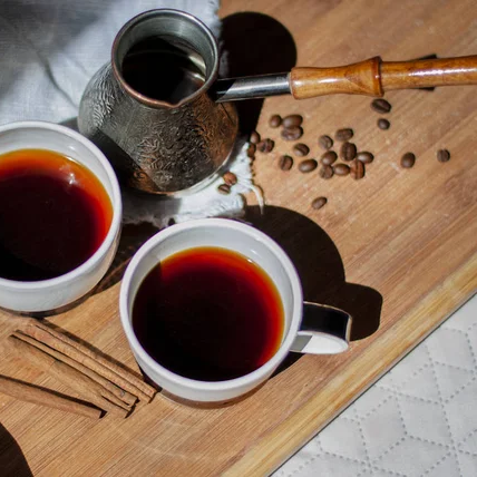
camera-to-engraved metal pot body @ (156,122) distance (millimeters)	584
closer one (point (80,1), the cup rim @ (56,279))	cup rim @ (56,279)
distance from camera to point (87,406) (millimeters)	626
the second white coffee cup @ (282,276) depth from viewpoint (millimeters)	593
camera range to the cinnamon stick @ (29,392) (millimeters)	624
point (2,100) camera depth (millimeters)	672
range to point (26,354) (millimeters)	631
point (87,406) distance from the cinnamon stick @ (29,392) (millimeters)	31
